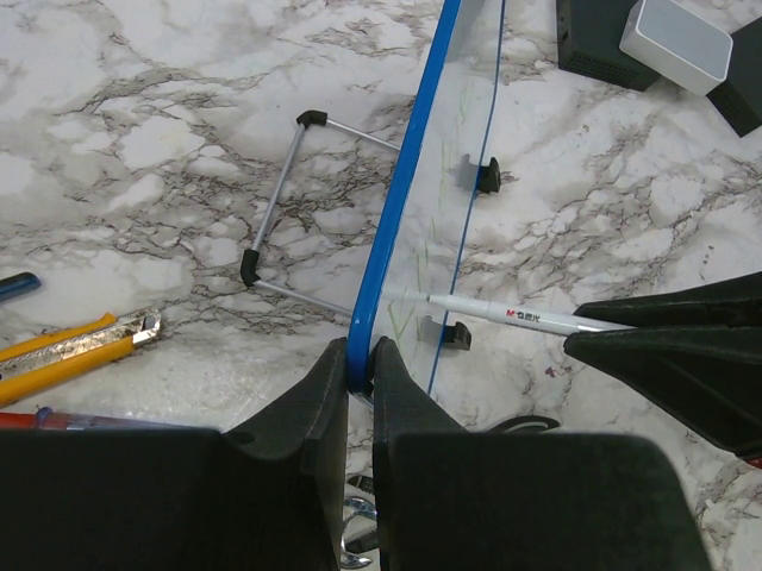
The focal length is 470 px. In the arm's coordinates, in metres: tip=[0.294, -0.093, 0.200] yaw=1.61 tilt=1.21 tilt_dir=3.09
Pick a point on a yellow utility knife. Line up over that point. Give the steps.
Yellow utility knife: pixel (38, 363)
Going straight down, the gripper lands at: (363, 350)
Gap right in the picture ≈ -0.168 m
Gap up in the picture ≈ 0.019 m (measured in the arm's xy plane; from this camera angle, the point appears below the landing spot)
Picture right, in the arm's axes = (cos(yaw), sin(yaw)) = (cos(1.61), sin(1.61)) = (-0.039, 0.999)
Picture up, in the arm's axes = (-sin(yaw), cos(yaw)) = (-0.999, -0.039)
Move = gap right × picture right + gap up × picture up = -0.168 × (-0.039, 0.999) + 0.019 × (-0.999, -0.039) = (-0.012, -0.169) m
Target = tip + move = (0.294, -0.093) + (-0.012, -0.169) = (0.282, -0.262) m
Distance to move = √((-0.012)² + (-0.169)²) = 0.169 m
Lined up before moving (within 0.02 m)? 0.169 ≥ 0.02, so no
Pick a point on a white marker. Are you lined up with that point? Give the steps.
White marker: pixel (556, 324)
Going straight down, the gripper lands at: (363, 350)
Gap right in the picture ≈ 0.094 m
Gap up in the picture ≈ 0.022 m
Picture right, in the arm's axes = (cos(yaw), sin(yaw)) = (cos(1.61), sin(1.61)) = (-0.039, 0.999)
Picture up, in the arm's axes = (-sin(yaw), cos(yaw)) = (-0.999, -0.039)
Move = gap right × picture right + gap up × picture up = 0.094 × (-0.039, 0.999) + 0.022 × (-0.999, -0.039) = (-0.026, 0.093) m
Target = tip + move = (0.294, -0.093) + (-0.026, 0.093) = (0.268, 0.000) m
Distance to move = √((-0.026)² + 0.093²) = 0.097 m
Lined up (within 0.02 m)? 0.097 ≥ 0.02, so no
